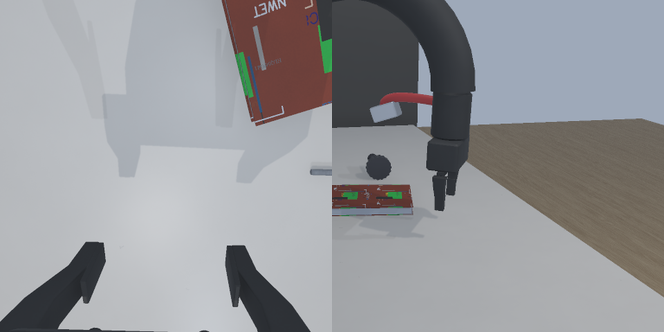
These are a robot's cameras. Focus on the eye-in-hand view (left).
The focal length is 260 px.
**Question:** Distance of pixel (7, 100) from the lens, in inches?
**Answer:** 6.8

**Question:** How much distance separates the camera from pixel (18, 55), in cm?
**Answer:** 16.1

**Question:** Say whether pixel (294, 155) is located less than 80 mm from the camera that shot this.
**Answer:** no

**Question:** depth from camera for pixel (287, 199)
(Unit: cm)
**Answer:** 17.5

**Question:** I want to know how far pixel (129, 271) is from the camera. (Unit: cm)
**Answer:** 21.0

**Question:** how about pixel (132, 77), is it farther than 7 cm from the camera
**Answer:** yes

